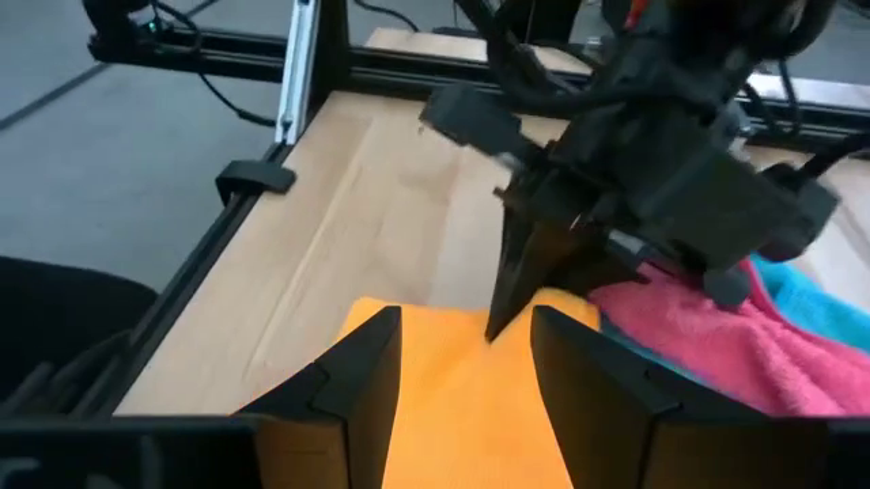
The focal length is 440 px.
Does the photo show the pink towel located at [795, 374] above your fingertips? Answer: nope
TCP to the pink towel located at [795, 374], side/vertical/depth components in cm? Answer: right 16.3 cm, down 7.4 cm, forward 7.8 cm
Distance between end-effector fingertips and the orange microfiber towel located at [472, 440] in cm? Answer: 11.8 cm
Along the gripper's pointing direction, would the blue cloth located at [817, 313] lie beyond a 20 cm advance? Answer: nope
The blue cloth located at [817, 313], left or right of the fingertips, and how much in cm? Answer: right 22.3 cm
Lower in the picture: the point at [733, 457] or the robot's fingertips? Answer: the point at [733, 457]
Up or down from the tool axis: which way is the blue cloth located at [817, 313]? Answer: down
